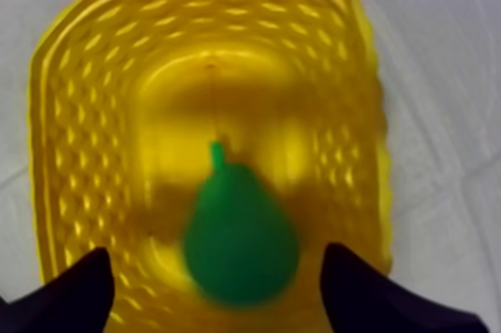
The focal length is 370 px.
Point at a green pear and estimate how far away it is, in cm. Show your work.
Position in the image: (239, 244)
Edges: (224, 304), (261, 182)
Apparent size = √((261 − 224)² + (304 − 182)²) = 127 px
Actual size ≈ 9.2 cm
Distance = focal length × actual size ÷ apparent size = 370 × 9.2 ÷ 127 = 26.8 cm
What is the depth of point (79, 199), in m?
0.203
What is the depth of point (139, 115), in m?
0.261
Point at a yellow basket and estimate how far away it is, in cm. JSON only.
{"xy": [48, 140], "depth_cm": 17.9}
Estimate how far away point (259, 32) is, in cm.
22.9
